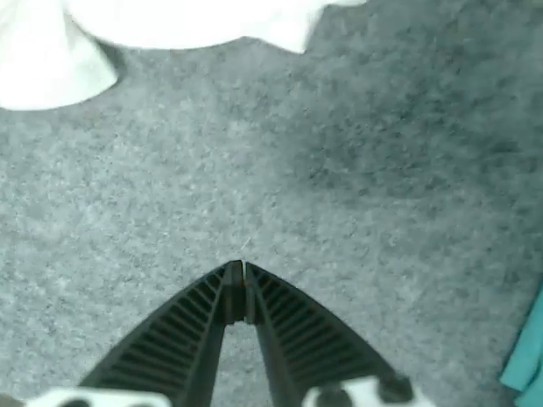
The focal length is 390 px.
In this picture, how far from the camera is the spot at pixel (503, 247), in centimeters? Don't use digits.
eighteen centimetres
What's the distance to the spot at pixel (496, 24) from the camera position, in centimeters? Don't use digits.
fifteen centimetres
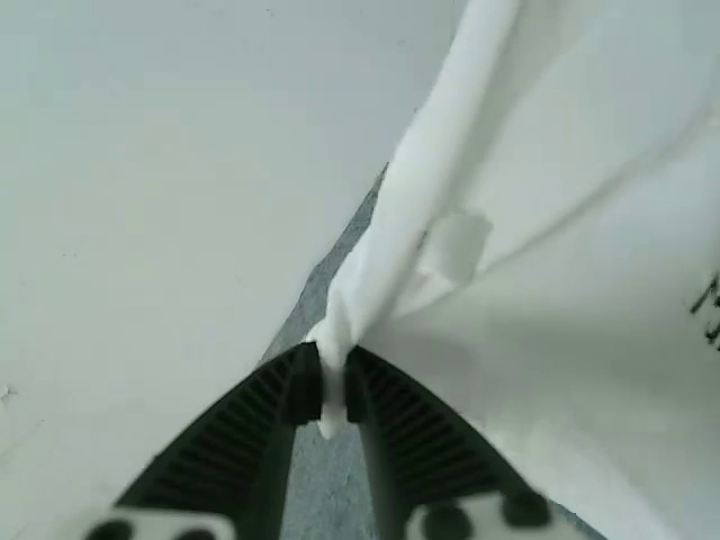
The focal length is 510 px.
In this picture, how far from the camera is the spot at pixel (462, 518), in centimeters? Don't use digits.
seven centimetres
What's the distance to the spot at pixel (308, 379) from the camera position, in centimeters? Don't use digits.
twelve centimetres
